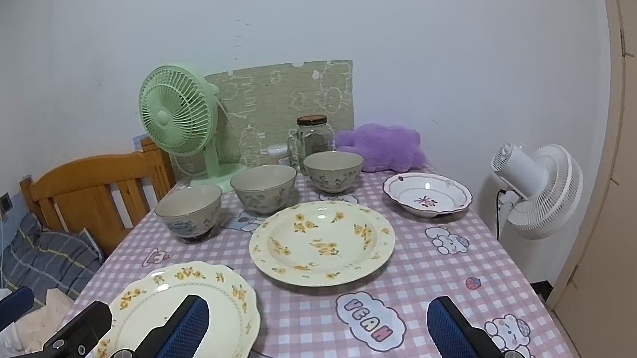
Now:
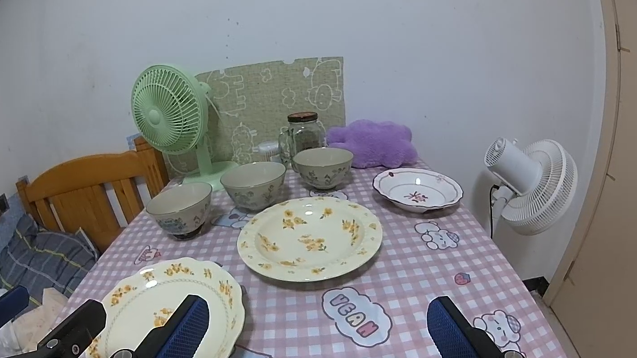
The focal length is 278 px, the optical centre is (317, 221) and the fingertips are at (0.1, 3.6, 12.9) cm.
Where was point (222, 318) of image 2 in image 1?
[236, 323]
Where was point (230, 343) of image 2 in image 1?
[246, 349]
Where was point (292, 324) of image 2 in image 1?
[306, 328]
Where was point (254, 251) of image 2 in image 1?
[266, 255]
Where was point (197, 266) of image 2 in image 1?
[209, 270]
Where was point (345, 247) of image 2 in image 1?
[358, 252]
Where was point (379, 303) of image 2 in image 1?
[392, 308]
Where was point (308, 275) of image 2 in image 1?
[323, 280]
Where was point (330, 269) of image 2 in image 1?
[344, 274]
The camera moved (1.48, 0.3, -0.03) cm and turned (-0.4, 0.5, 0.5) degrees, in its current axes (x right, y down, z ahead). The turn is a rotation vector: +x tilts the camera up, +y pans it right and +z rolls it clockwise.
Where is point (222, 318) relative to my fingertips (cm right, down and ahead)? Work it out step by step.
In image 1: (236, 323)
Lens distortion: too large to triangulate
Depth by eye: about 28.7 cm
Right of the camera: about -10.7 cm
Down from the camera: about 11.0 cm
Offset = (right, down, depth) - fingertips = (-10.7, 11.0, 28.7) - (0.1, 3.6, 12.9) = (-10.8, 7.4, 15.8) cm
If I closed now, would that point be between the fingertips? no
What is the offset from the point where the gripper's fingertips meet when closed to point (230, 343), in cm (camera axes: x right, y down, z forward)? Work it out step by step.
In image 1: (246, 349)
Lens distortion: too large to triangulate
Depth by eye: about 23.6 cm
Right of the camera: about -8.2 cm
Down from the camera: about 11.6 cm
Offset = (right, down, depth) - fingertips = (-8.2, 11.6, 23.6) - (0.1, 3.6, 12.9) = (-8.3, 8.0, 10.7) cm
If I closed now, would that point be between the fingertips? no
